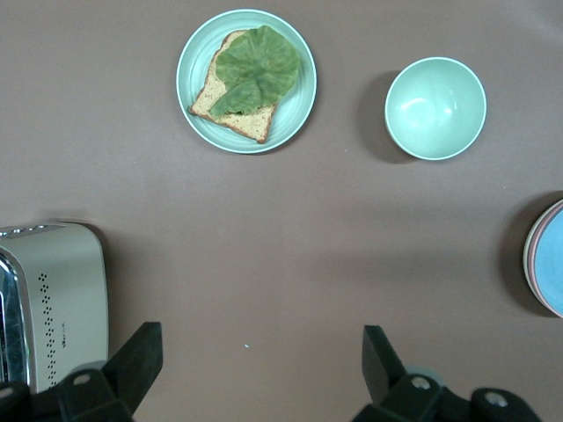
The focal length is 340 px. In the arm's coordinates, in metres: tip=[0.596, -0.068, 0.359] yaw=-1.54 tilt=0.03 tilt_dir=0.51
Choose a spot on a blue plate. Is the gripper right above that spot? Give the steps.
Blue plate: pixel (294, 109)
Where the gripper would land: (281, 240)
Error right in the picture ≈ 0.024 m
Error up in the picture ≈ 0.193 m
Picture right, in the arm's axes = (cos(yaw), sin(yaw)) = (cos(-1.54), sin(-1.54)) = (0.031, -1.000)
Picture up, in the arm's axes = (-sin(yaw), cos(yaw)) = (1.000, 0.031)
Move = error right * picture right + error up * picture up = 0.024 * (0.031, -1.000) + 0.193 * (1.000, 0.031) = (0.194, -0.018) m
Target = tip + move = (0.596, -0.068) + (0.194, -0.018) = (0.790, -0.086) m
Length of the move = sqrt(0.194^2 + (-0.018)^2) = 0.195 m
Lined up (within 0.02 m)? 0.195 >= 0.02, so no
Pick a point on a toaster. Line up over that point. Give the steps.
Toaster: pixel (54, 294)
Where the gripper would land: (281, 240)
Error right in the picture ≈ -0.267 m
Error up in the picture ≈ -0.042 m
Picture right, in the arm's axes = (cos(yaw), sin(yaw)) = (cos(-1.54), sin(-1.54)) = (0.031, -1.000)
Picture up, in the arm's axes = (-sin(yaw), cos(yaw)) = (1.000, 0.031)
Move = error right * picture right + error up * picture up = -0.267 * (0.031, -1.000) + (-0.042) * (1.000, 0.031) = (-0.050, 0.266) m
Target = tip + move = (0.596, -0.068) + (-0.050, 0.266) = (0.546, 0.198) m
Length of the move = sqrt((-0.050)^2 + 0.266^2) = 0.271 m
Lined up to begin with (within 0.02 m)? 0.271 >= 0.02, so no
